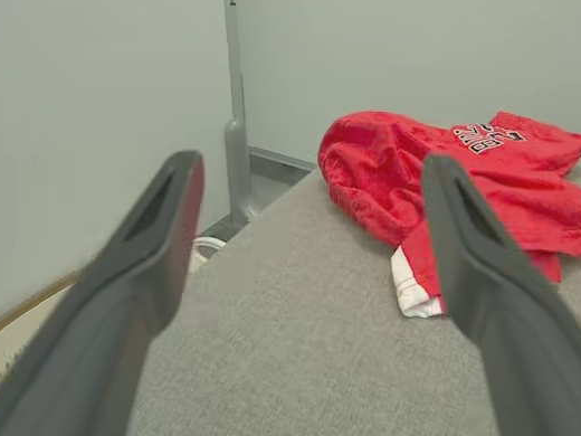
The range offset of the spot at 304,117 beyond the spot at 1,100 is 49.6 cm.
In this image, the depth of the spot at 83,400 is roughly 6.6 cm.
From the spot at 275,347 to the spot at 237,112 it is 60.6 cm.
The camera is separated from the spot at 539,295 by 7.5 cm.
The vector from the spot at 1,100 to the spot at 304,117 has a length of 60.2 cm.
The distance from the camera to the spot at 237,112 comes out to 87.5 cm.
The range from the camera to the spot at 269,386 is 30.6 cm.
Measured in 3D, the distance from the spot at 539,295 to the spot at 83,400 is 5.9 cm.
